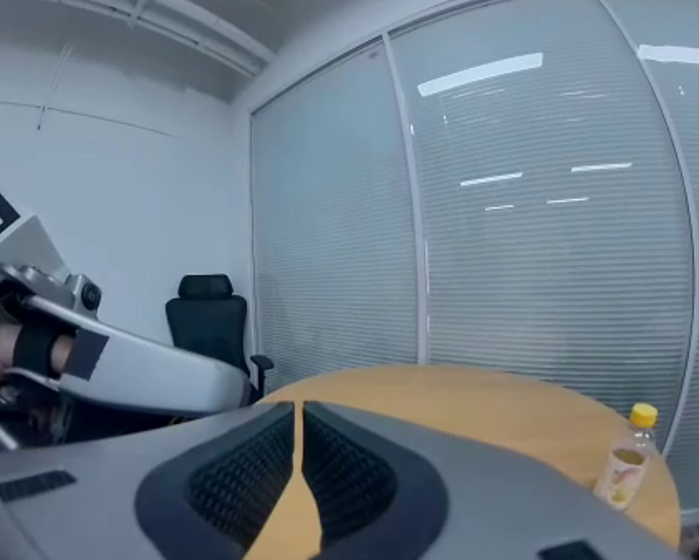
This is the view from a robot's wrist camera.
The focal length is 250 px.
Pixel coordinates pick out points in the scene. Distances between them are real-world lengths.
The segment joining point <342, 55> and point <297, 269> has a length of 1271 millimeters.
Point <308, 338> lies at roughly 1365 millimeters from the camera.
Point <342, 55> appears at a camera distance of 1147 millimeters.
